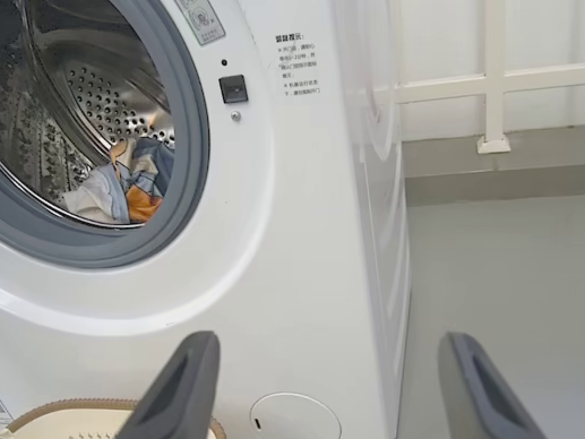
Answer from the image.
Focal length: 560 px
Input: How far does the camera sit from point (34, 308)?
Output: approximately 617 mm
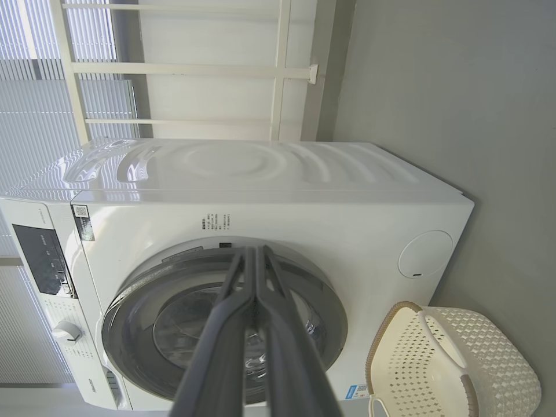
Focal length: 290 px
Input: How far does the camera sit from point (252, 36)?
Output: approximately 1005 mm
